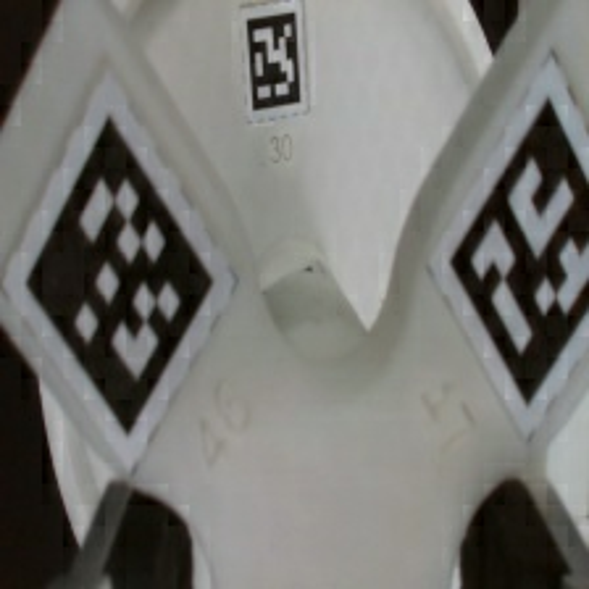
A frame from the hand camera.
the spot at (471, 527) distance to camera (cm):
7.2
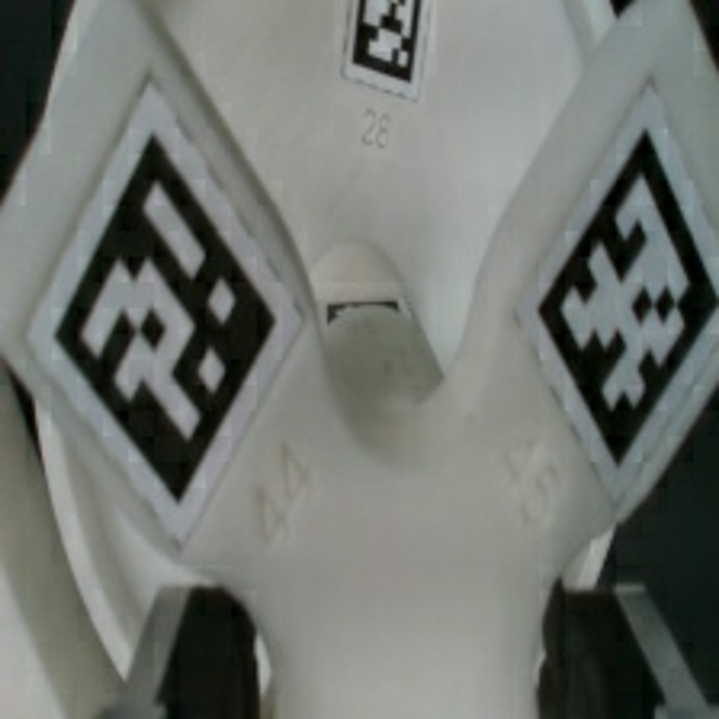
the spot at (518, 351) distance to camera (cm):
6.6
